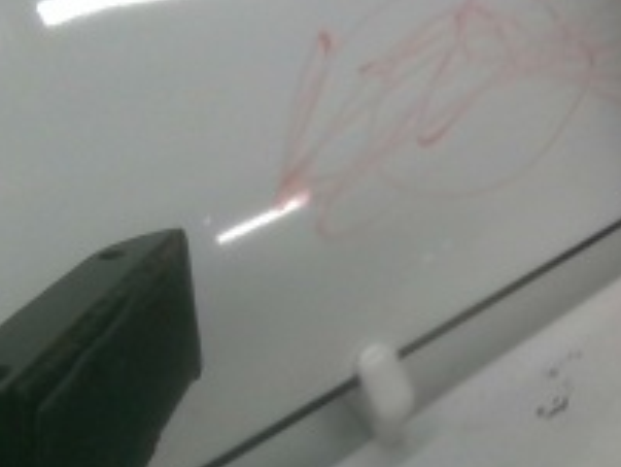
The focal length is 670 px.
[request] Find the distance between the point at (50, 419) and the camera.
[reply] 6.6 centimeters.
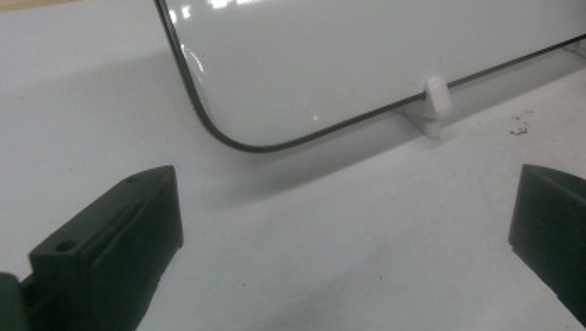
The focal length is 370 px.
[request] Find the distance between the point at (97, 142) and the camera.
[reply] 21.7 centimeters.
